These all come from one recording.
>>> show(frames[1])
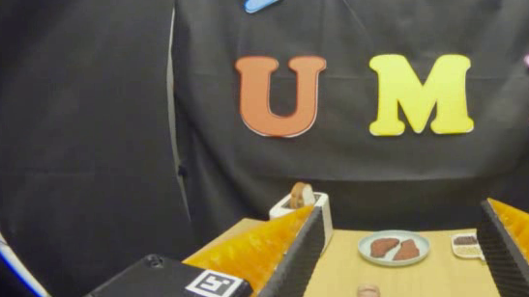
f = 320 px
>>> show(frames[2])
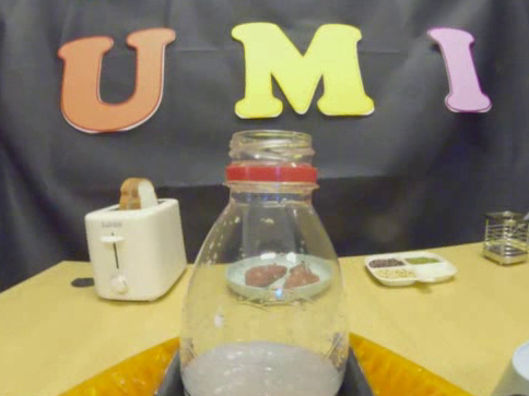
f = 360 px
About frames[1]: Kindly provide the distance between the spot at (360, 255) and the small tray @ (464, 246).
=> 28.9 cm
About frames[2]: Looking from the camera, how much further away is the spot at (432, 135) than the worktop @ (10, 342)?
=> 48.0 cm
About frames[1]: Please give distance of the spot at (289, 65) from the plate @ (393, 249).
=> 72.8 cm
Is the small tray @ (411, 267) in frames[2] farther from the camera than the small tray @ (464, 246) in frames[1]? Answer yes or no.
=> no
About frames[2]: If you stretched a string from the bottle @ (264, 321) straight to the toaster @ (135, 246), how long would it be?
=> 46.6 cm
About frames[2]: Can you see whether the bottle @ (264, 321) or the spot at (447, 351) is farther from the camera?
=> the spot at (447, 351)
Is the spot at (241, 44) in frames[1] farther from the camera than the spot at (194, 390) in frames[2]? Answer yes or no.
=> yes
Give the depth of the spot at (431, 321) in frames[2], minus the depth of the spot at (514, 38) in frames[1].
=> -33.7 cm
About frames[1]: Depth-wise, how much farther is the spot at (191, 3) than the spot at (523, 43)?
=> 35.3 cm
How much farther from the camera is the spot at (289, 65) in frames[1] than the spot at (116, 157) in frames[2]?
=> 24.8 cm
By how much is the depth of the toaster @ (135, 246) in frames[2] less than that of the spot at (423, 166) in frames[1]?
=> 38.7 cm
